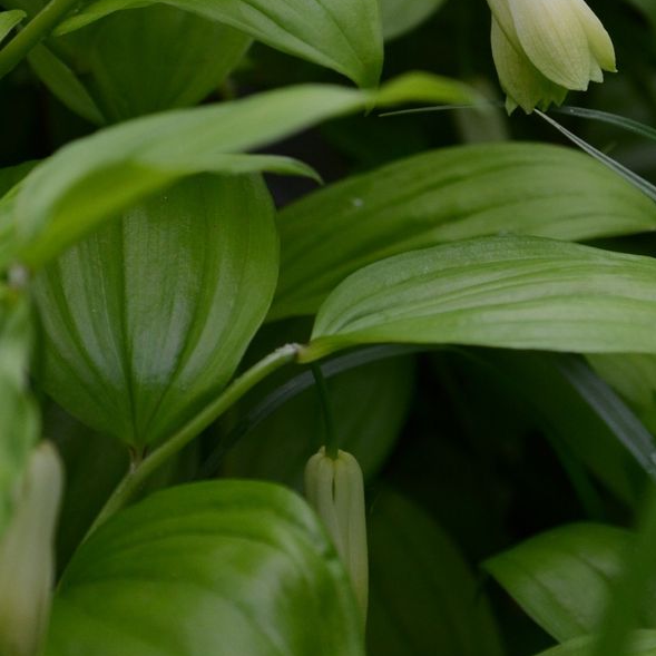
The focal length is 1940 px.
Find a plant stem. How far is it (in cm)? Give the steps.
Location: (193, 430)
Opposite edges: (86, 535), (297, 344)
Size in the image = √((297 - 86)² + (535 - 344)²) = 285 px
Physical size ≈ 3.3 cm
Depth = focal length · physical size / size in the image = 1940 · 3.3 / 285 = 22.5 cm
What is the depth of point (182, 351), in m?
0.240
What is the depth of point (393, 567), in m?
0.312
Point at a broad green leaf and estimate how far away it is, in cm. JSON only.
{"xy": [540, 304], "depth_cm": 21.9}
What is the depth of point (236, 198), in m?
0.251
